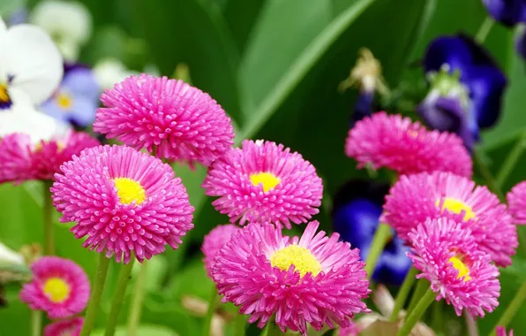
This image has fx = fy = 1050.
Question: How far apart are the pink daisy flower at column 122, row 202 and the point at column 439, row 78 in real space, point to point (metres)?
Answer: My estimate is 0.308 m.

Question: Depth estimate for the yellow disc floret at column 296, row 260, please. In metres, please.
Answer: Roughly 0.273 m.

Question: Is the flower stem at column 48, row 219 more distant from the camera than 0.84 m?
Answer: nope

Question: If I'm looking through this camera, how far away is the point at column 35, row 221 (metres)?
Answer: It's about 0.495 m away.

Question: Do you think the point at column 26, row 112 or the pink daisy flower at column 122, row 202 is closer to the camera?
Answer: The pink daisy flower at column 122, row 202 is the nearer one.

